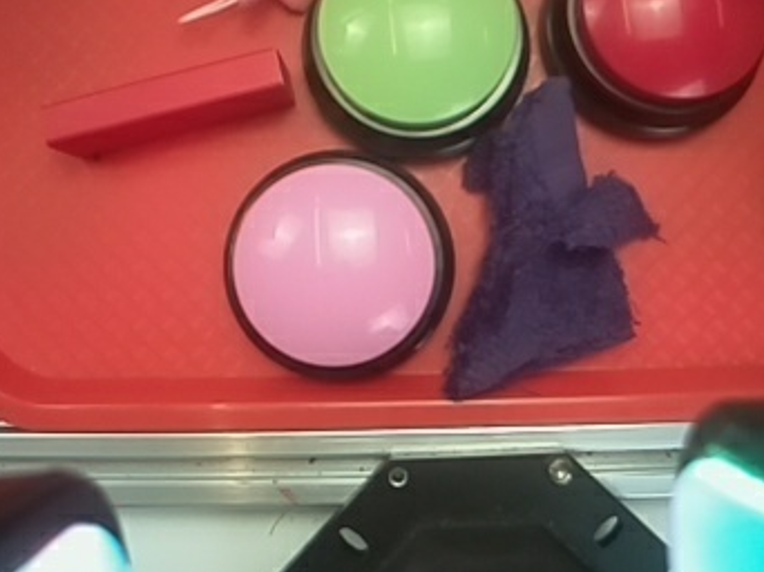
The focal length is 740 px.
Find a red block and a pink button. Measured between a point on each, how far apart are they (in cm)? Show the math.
Red block: at (168, 106), depth ≈ 26.1 cm
Pink button: at (340, 262), depth ≈ 26.0 cm
Difference across the image ≈ 8.3 cm
Depth difference = 26.1 − 26.0 = 0.1 cm
Straight-line distance = √(difference across the image² + depth difference²) = √(8.3² + 0.1²) = 8.3 cm
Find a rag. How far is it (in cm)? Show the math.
Pixel: (552, 246)
Edge pixels: (545, 369), (572, 93)
Size in pixels = √((572 − 545)² + (369 − 93)²) = 277 px
Actual size ≈ 10.2 cm
Distance = focal length × actual size ÷ size in pixels = 740 × 10.2 ÷ 277 = 27.2 cm
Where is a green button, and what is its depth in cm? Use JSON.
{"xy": [418, 34], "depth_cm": 26.0}
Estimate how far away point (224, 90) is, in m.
0.262
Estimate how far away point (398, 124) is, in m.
0.267
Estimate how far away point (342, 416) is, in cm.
27.6
